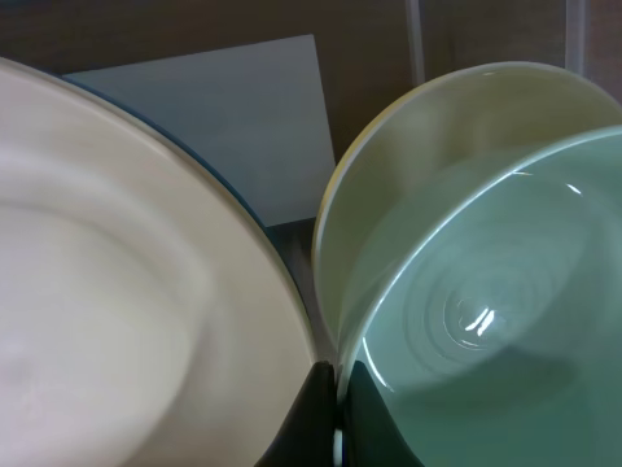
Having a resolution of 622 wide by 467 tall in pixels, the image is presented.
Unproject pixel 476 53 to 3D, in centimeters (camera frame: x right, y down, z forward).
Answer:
(7.0, -7.6, 17.2)

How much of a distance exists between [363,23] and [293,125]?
48 mm

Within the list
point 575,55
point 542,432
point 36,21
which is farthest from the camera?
point 575,55

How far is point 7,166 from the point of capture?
0.133 m

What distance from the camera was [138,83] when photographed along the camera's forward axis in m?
0.162

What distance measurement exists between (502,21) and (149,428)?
0.222 m

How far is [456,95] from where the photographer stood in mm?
158

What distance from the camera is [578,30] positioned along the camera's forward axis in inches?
6.86

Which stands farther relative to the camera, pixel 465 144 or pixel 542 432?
pixel 465 144

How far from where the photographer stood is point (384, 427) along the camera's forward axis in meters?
0.064

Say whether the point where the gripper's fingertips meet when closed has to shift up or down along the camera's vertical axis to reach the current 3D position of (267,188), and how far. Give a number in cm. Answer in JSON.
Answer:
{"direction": "up", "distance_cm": 5.2}

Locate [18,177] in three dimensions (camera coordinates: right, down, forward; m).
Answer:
(-0.090, -0.017, 0.136)

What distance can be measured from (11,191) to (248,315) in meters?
0.085

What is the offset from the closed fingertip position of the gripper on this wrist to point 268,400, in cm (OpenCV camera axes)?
(-2.2, 2.7, 6.0)

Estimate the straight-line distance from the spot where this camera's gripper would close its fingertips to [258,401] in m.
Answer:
0.074

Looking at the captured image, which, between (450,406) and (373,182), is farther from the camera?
(373,182)

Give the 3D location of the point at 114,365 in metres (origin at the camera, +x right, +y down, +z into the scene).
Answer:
(-0.075, 0.051, 0.167)

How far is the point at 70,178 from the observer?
137 mm

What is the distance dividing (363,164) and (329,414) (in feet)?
0.367

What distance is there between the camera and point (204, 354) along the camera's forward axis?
166mm

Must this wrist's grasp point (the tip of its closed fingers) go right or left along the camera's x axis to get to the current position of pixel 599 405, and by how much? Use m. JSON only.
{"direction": "right", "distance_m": 0.089}

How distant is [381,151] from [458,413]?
0.099 m

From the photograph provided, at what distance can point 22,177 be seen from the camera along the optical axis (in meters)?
0.137

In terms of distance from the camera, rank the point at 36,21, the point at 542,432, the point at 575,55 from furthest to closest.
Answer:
the point at 575,55 > the point at 36,21 > the point at 542,432

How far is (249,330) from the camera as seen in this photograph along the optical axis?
15.2 cm

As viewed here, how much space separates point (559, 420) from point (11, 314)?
194 millimetres

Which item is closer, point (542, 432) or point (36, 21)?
point (542, 432)
